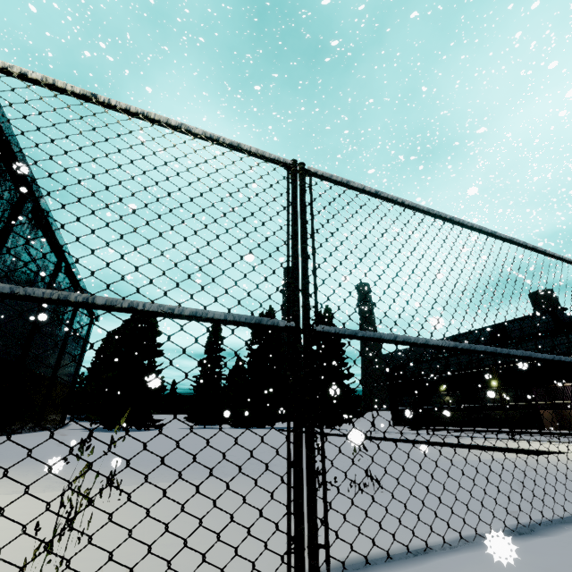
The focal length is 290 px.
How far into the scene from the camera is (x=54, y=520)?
2354 millimetres

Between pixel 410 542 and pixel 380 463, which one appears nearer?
pixel 410 542

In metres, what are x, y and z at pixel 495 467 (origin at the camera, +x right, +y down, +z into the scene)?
(3.65, 3.16, 4.98)

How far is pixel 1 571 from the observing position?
1.57 m

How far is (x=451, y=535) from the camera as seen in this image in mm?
2064

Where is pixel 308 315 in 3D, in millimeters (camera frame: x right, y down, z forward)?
(170, 217, 2135)

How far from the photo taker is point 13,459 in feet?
23.1

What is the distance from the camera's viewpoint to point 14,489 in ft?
13.3

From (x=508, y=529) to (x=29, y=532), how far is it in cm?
357

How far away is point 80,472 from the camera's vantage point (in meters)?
1.79

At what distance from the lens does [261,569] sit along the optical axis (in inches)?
63.2

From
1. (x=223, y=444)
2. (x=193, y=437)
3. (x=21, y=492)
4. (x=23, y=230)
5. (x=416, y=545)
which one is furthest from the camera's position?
(x=23, y=230)

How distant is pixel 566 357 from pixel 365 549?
3145mm

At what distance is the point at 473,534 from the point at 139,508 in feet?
9.16

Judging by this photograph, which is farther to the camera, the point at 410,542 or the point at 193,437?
the point at 193,437

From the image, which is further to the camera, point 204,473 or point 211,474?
point 204,473

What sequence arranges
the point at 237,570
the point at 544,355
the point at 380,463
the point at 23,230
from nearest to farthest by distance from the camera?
the point at 237,570, the point at 544,355, the point at 380,463, the point at 23,230

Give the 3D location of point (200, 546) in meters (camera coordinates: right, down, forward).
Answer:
(-0.56, 1.70, 1.87)

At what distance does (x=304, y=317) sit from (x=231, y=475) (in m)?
4.45

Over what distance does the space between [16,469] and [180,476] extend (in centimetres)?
694

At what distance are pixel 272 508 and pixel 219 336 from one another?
105 ft

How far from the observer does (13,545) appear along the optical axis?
6.23 feet

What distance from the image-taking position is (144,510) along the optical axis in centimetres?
259
